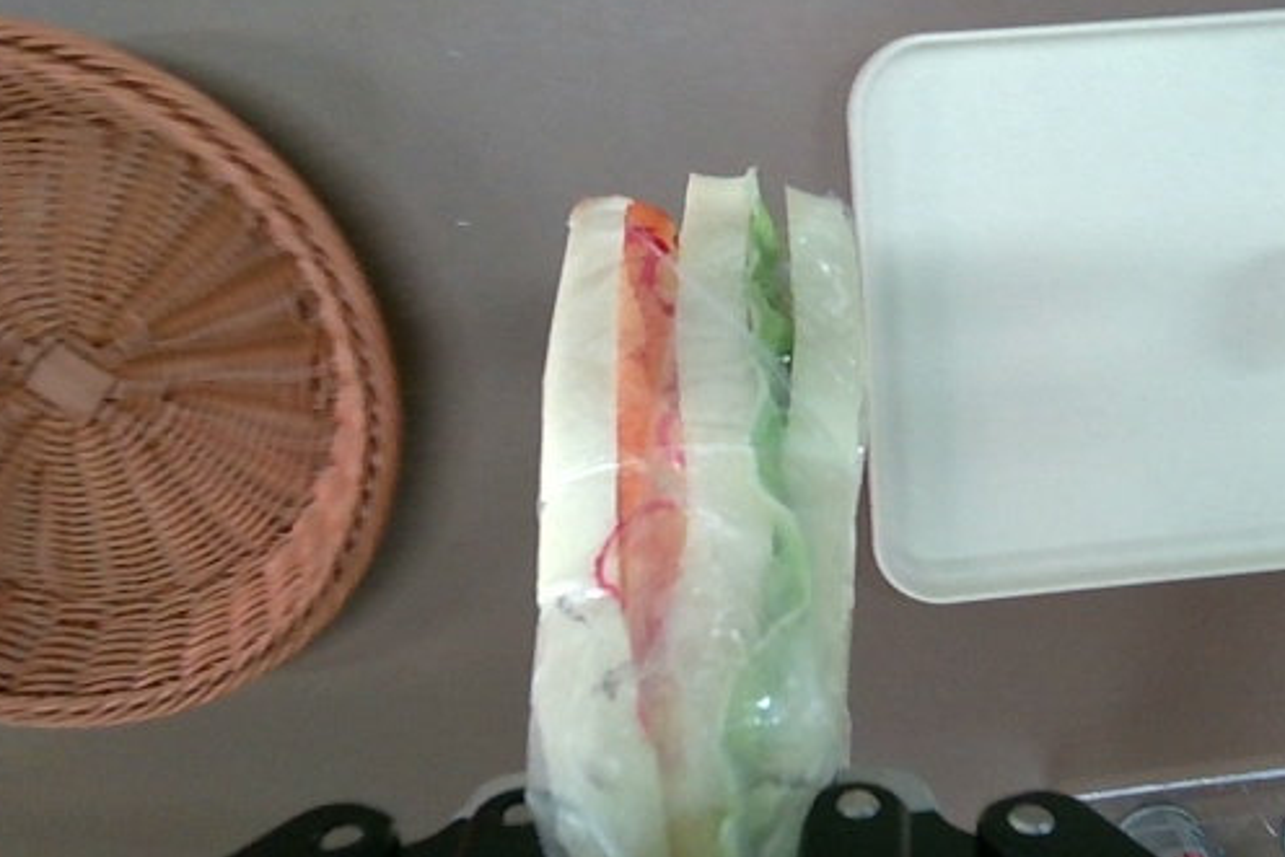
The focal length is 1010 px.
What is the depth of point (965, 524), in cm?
48.7
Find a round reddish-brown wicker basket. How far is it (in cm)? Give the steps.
Location: (174, 415)
Endpoints: (169, 78), (169, 710)
Size in the image = 710 − 78 = 632 px
True size ≈ 26.5 cm
Depth = focal length × true size ÷ size in the image = 1010 × 26.5 ÷ 632 = 42.3 cm
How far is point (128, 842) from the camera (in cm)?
51.1
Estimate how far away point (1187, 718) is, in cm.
52.6
